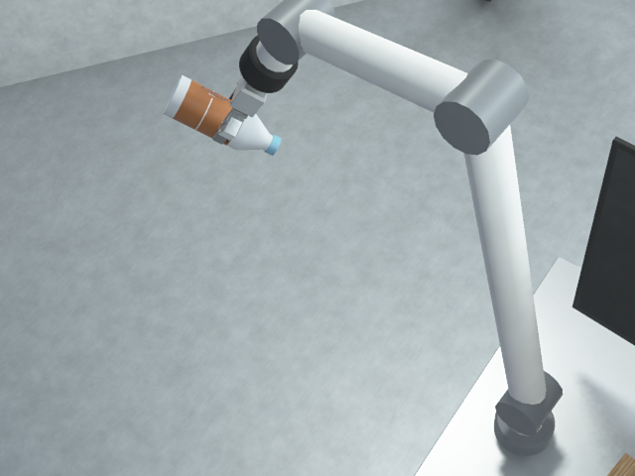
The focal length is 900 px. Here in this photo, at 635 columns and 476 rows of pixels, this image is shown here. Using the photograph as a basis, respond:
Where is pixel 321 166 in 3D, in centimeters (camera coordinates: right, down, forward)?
(1.4, -23.2, 289.0)

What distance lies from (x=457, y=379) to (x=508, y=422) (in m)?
1.08

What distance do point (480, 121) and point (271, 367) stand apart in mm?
1663

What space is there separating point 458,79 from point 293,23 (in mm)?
249

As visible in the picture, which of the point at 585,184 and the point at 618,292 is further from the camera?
the point at 585,184

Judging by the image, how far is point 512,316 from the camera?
3.731 ft

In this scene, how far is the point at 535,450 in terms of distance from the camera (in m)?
1.35

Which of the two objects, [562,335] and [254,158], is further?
[254,158]

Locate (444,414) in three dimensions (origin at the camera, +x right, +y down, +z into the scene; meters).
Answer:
(0.332, 0.458, 2.329)

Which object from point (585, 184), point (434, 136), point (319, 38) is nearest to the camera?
point (319, 38)

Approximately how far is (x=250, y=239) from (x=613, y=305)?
1.57 meters

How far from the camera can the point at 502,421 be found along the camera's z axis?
1.36 meters

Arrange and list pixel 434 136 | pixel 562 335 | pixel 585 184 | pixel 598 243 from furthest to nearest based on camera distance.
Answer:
pixel 434 136, pixel 585 184, pixel 562 335, pixel 598 243

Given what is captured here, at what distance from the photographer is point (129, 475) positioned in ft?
7.57

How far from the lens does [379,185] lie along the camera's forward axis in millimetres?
2817

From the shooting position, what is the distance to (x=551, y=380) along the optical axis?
129.4cm

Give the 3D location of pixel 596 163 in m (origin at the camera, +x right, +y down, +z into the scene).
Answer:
(0.870, -0.233, 2.790)

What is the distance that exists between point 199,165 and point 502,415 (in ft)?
5.99

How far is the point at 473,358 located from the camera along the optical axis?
7.934ft

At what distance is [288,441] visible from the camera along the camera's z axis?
2.32m

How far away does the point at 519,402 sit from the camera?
4.183ft

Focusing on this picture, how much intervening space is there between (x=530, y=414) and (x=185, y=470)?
1266 millimetres

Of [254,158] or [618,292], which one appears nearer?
[618,292]
